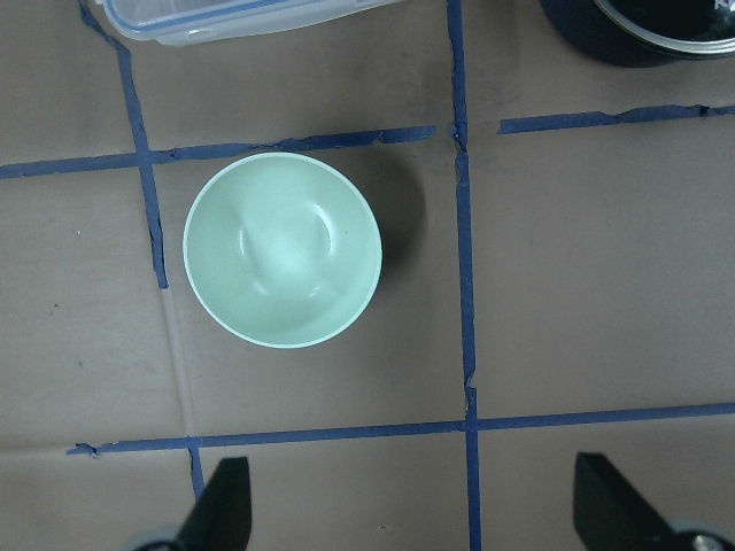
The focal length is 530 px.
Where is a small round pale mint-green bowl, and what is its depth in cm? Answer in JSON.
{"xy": [284, 251], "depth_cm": 40.8}
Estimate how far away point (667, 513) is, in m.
0.458
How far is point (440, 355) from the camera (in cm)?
42.9
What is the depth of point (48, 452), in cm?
46.1
